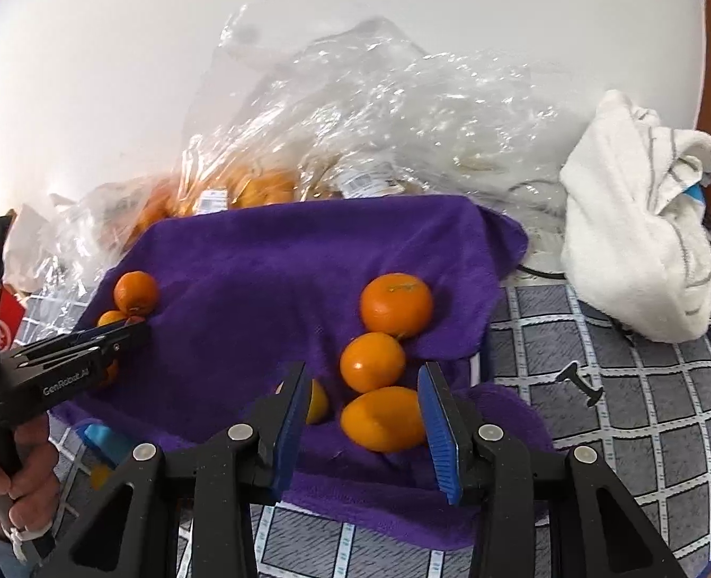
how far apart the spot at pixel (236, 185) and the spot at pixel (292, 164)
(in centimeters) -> 6.7
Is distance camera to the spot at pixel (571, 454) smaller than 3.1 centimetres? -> no
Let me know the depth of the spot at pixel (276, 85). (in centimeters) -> 30.4
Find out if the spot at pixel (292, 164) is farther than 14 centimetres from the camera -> yes
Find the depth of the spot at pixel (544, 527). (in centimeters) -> 10.1
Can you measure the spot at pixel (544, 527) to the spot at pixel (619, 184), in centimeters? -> 19.9
